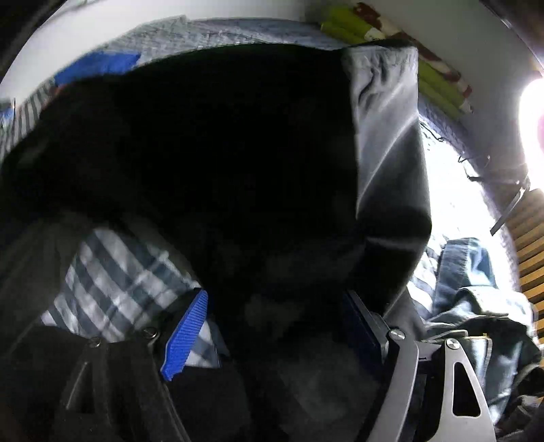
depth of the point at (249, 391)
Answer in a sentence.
I'd estimate 0.095 m.
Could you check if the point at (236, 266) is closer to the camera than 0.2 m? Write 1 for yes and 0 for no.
1
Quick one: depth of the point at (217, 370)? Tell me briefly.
Looks like 0.099 m.
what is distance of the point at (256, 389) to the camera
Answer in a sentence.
I'd estimate 0.096 m.
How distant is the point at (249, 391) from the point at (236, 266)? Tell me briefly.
About 0.075 m.
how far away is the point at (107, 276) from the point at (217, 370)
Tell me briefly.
About 0.081 m apart.
